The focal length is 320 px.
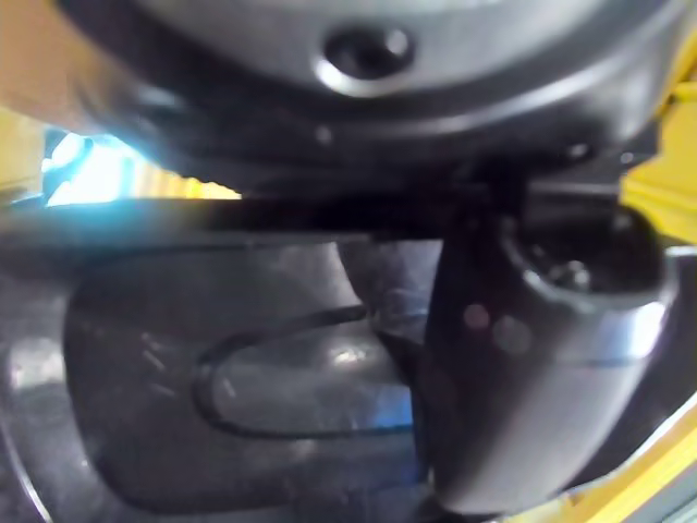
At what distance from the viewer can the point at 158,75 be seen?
0.045 metres

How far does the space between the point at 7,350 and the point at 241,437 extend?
0.072 metres

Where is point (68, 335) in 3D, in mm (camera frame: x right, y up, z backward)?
(-86, -16, -95)

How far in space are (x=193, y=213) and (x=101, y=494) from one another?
0.105m

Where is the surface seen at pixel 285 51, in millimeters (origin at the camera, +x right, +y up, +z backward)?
(-10, 29, -42)

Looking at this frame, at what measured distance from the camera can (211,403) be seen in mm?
112

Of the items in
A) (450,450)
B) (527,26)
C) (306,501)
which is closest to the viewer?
(527,26)

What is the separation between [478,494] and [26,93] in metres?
0.125

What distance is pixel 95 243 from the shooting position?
74mm

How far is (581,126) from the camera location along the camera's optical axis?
0.045m

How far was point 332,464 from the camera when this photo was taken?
0.402ft

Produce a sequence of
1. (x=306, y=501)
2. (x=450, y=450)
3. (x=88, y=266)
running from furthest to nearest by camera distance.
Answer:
(x=306, y=501) > (x=88, y=266) > (x=450, y=450)

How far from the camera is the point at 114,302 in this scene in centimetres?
9.5

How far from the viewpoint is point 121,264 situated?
0.297 ft

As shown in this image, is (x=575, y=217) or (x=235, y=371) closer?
(x=575, y=217)

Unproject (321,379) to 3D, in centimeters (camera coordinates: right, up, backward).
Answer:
(-1.5, -3.6, -11.6)

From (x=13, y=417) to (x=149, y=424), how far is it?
35 mm

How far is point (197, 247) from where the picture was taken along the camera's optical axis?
78 millimetres

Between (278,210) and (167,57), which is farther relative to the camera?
(278,210)

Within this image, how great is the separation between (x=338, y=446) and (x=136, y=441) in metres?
0.069

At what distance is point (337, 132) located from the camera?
0.047 meters

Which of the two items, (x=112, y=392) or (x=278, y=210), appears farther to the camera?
(x=112, y=392)

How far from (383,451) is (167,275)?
0.097 metres
